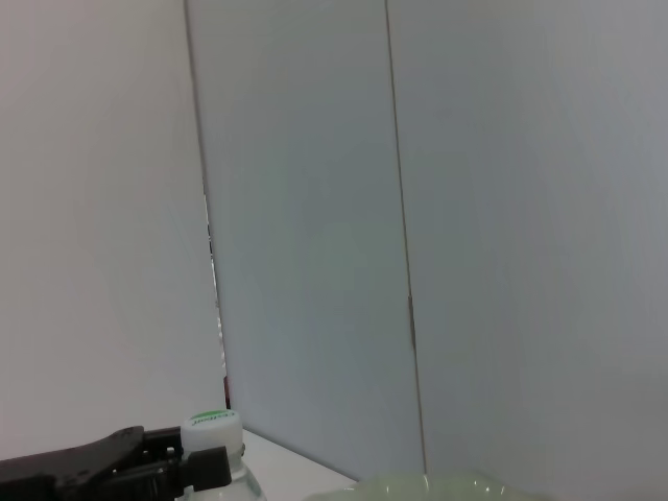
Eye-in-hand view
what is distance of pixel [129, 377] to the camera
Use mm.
~831 millimeters

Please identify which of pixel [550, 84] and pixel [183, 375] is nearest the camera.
pixel [550, 84]

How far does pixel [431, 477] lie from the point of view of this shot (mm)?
~538 millimeters

